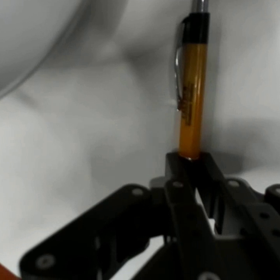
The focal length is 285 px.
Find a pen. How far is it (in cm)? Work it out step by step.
Pixel: (193, 93)
Opposite edges: (175, 78), (205, 80)
Apparent size = √((205 − 175)² + (80 − 78)²) = 30 px
Physical size ≈ 1.6 cm
Distance from the camera = focal length × physical size ÷ apparent size = 285 × 1.6 ÷ 30 = 15.2 cm
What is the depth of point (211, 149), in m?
0.17
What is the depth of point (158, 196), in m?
0.13
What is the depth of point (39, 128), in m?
0.17
